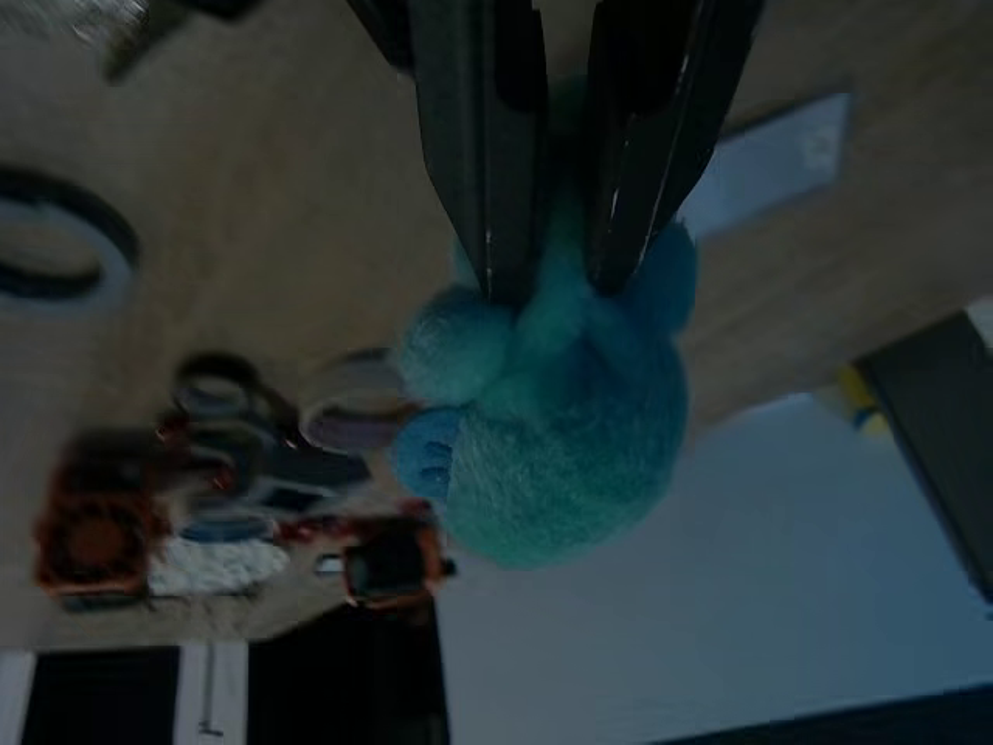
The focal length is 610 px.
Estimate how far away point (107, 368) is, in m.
0.31
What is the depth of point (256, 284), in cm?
27.7
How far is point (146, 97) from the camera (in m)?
0.19
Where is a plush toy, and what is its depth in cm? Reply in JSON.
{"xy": [551, 436], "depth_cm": 9.5}
